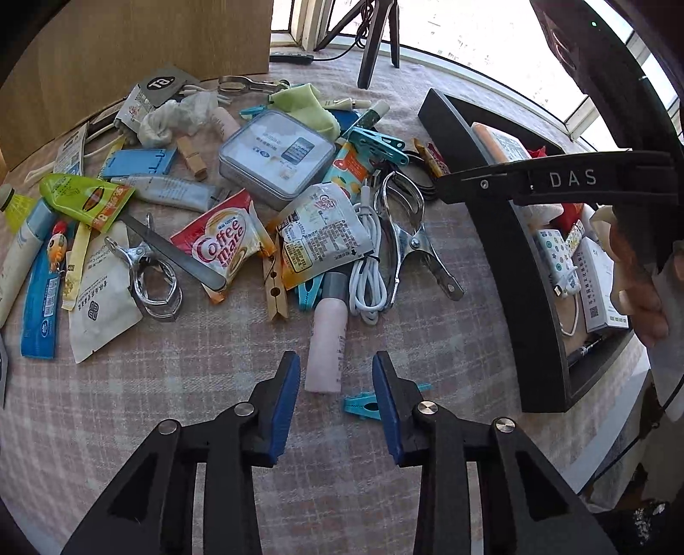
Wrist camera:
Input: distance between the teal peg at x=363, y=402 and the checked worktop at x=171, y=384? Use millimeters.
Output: 119 mm.
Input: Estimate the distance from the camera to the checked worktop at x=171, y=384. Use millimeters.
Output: 131 mm.
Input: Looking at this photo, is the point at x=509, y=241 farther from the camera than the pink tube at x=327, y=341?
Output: Yes.
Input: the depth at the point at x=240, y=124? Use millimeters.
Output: 210 mm.
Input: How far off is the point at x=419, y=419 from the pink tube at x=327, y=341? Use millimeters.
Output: 77 mm.
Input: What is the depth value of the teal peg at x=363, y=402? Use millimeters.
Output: 143 mm.
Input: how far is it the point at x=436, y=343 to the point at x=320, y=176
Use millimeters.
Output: 147 mm.
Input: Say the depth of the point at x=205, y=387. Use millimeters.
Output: 136 mm.
